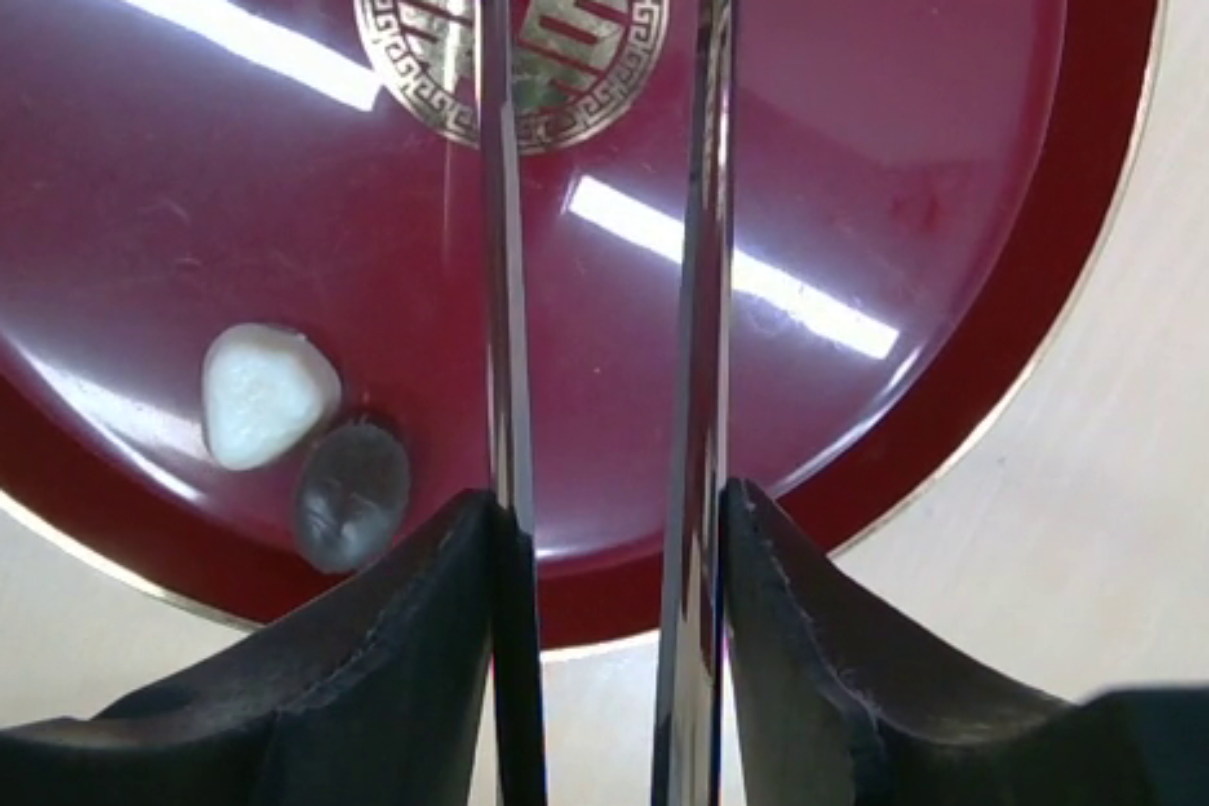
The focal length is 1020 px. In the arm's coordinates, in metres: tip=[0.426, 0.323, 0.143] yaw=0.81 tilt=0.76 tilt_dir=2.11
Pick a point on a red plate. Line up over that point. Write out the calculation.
Red plate: pixel (133, 135)
Where the gripper would land: (523, 400)
Error right in the picture ≈ -0.081 m
Error up in the picture ≈ 0.062 m
Picture right, in the arm's axes = (cos(yaw), sin(yaw)) = (cos(0.81), sin(0.81)) = (0.689, 0.724)
Picture up, in the arm's axes = (-sin(yaw), cos(yaw)) = (-0.724, 0.689)
Move = error right · picture right + error up · picture up = -0.081 · (0.689, 0.724) + 0.062 · (-0.724, 0.689) = (-0.101, -0.016) m
New position = tip + move = (0.426, 0.323) + (-0.101, -0.016) = (0.325, 0.307) m
Length of the move = √((-0.101)² + (-0.016)²) = 0.102 m
Lined up before moving (within 0.02 m)? 0.102 ≥ 0.02, so no
